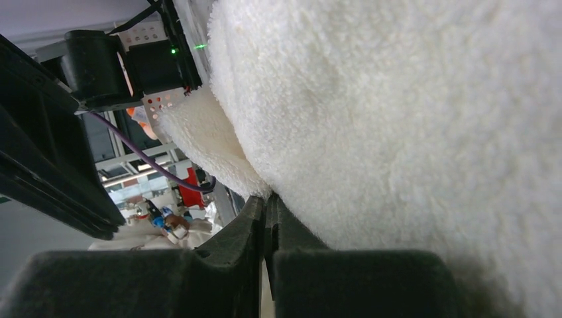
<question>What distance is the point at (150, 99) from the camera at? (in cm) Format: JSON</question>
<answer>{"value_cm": 53.2}</answer>
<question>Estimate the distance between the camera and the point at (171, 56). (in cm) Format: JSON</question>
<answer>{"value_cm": 36.0}</answer>
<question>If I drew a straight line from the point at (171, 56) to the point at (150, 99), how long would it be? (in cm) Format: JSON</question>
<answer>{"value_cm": 20.2}</answer>
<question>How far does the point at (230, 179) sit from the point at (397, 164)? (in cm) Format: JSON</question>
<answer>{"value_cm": 9.0}</answer>
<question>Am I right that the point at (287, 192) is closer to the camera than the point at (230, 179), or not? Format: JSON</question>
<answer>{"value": true}</answer>
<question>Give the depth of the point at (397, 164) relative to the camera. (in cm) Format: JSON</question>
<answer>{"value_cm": 6.0}</answer>
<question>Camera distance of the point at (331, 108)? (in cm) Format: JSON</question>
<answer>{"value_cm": 7.2}</answer>
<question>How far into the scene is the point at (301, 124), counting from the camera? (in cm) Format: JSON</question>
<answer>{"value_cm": 8.4}</answer>
